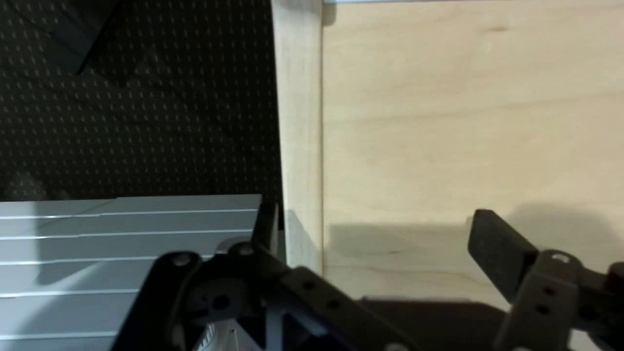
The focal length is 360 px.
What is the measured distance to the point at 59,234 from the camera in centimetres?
63.3

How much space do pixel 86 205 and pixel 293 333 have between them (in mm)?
780

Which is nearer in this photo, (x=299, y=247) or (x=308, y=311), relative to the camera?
(x=308, y=311)

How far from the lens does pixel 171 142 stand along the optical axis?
2.953 feet

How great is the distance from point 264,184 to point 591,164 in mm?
814

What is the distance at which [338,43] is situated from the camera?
0.485 feet

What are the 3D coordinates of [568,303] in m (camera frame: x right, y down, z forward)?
(0.064, 0.031, 0.089)

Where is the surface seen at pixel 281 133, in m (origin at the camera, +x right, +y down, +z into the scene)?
(-0.014, -0.020, 0.162)

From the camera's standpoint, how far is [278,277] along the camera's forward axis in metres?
0.095

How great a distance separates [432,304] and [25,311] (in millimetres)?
568

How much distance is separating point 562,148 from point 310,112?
0.123 m

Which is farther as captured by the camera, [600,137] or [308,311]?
[600,137]

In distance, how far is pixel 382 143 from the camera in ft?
0.550

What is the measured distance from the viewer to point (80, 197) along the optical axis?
954 millimetres

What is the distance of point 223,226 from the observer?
650 millimetres

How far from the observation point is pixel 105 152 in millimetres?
907

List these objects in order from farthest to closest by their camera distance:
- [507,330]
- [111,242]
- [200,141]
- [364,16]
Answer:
[200,141], [111,242], [364,16], [507,330]

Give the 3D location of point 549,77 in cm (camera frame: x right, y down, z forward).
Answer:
(10.5, -4.4, 15.8)

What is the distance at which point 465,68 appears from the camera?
6.09 inches

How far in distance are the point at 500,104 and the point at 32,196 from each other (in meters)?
1.147

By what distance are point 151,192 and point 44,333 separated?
0.551m

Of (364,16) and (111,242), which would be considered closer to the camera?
(364,16)

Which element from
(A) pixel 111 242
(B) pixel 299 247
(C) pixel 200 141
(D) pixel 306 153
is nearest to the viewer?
(D) pixel 306 153
